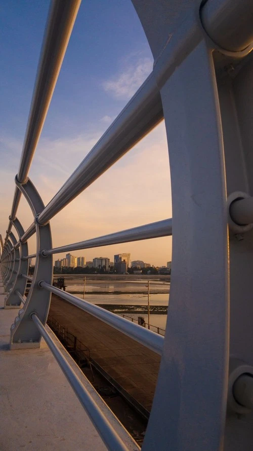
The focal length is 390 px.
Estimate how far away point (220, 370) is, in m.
0.832
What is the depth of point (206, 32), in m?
0.874
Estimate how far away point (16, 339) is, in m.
2.499
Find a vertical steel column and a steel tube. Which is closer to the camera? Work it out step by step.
Vertical steel column: pixel (42, 272), depth: about 243.8 cm
Steel tube: pixel (111, 145), depth: about 120.0 cm
Comparison: 120.0 < 243.8
Closer: steel tube
